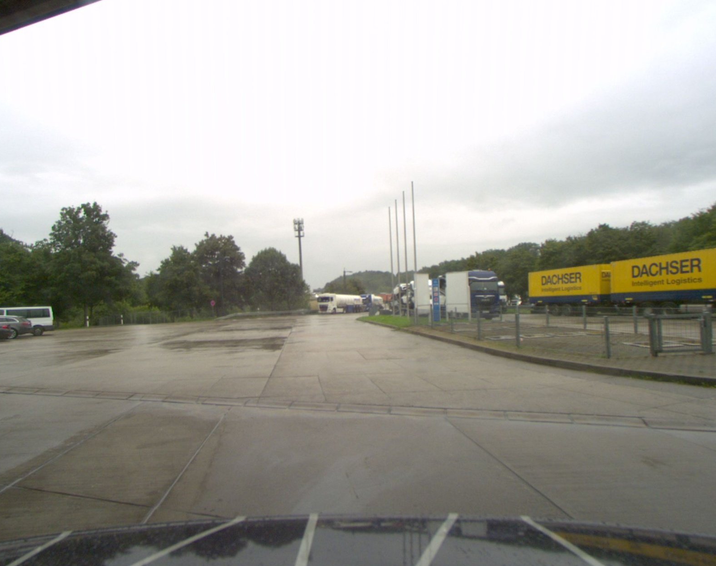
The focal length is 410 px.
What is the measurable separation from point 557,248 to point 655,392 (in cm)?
5678

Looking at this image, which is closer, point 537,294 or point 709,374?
point 709,374

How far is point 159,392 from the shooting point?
7.53 metres

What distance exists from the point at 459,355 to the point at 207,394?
25.6 ft

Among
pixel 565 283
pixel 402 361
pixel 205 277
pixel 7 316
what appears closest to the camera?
pixel 402 361

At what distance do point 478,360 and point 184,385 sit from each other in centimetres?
767

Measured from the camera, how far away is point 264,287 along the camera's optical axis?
2453 inches

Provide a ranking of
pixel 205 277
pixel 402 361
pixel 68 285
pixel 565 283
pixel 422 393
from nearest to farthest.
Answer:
pixel 422 393, pixel 402 361, pixel 565 283, pixel 68 285, pixel 205 277

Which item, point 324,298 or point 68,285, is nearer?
point 68,285

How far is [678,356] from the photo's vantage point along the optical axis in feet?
31.0

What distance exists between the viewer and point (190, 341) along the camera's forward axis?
19.6 meters

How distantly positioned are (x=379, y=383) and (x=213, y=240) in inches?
2115

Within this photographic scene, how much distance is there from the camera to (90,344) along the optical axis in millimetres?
18729

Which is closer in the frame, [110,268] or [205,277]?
[110,268]

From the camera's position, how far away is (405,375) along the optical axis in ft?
30.5

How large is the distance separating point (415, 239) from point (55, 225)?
120ft

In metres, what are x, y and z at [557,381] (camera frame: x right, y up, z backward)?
(3.89, -1.99, -8.59)

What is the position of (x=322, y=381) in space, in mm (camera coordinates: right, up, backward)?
(-805, -2109, -8616)

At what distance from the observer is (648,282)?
95.0 feet

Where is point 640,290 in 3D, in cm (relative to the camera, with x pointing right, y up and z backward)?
(1830, -60, -2945)

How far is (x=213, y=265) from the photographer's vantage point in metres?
61.1

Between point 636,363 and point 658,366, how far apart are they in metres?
0.44

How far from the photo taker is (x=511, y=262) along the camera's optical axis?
2712 inches
